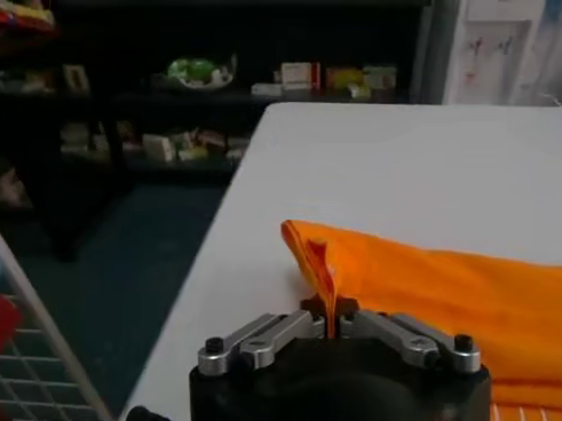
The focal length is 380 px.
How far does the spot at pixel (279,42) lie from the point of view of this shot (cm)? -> 174.0
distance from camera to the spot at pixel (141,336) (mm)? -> 1300
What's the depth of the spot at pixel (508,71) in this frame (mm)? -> 1385
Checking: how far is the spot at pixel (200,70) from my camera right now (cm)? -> 164.7
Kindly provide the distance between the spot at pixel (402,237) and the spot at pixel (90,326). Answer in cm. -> 132.6
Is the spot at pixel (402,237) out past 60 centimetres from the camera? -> no
